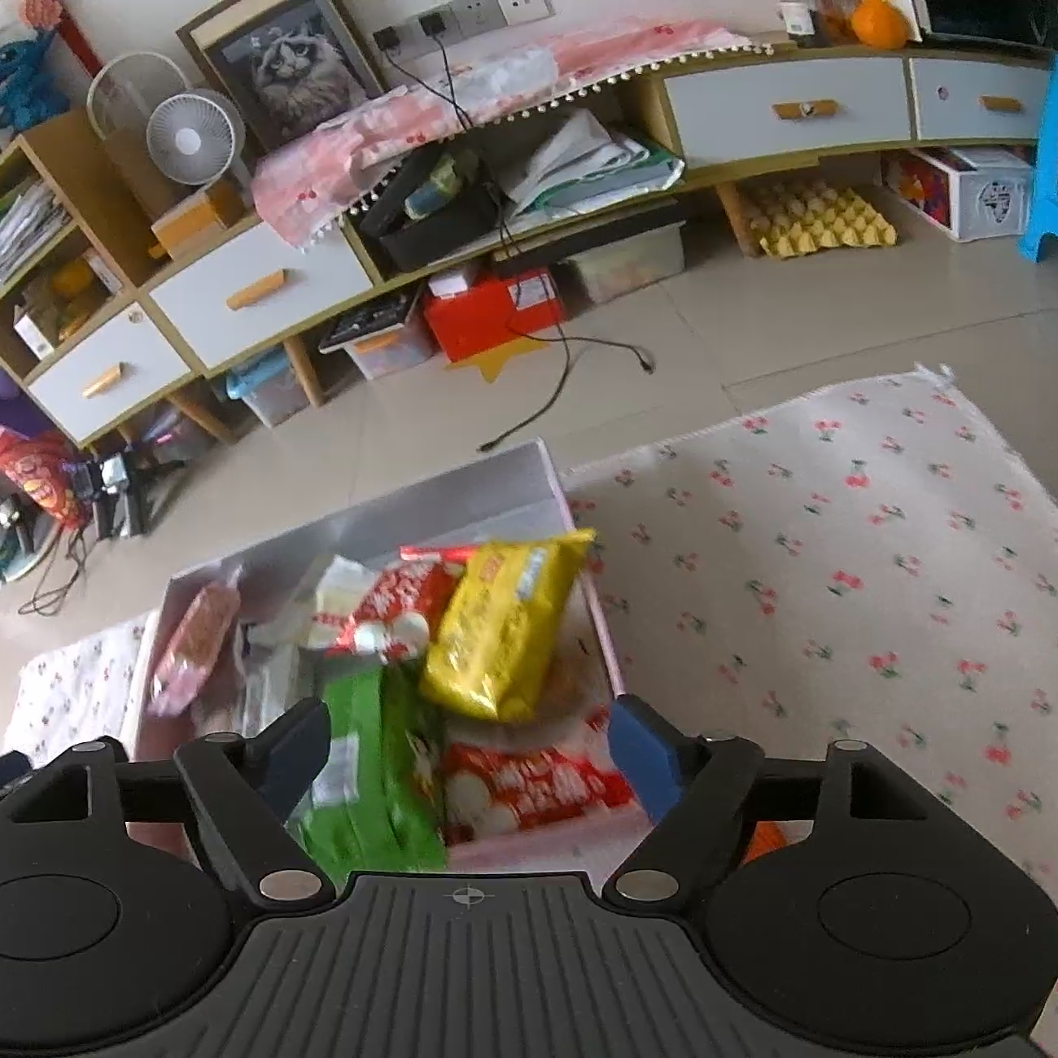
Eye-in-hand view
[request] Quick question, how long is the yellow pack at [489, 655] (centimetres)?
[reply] 7.5 centimetres.
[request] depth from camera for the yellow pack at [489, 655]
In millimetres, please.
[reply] 236 millimetres.
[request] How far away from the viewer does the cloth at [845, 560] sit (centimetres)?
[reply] 24.6 centimetres.
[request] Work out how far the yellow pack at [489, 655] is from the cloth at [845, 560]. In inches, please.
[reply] 6.8 inches.
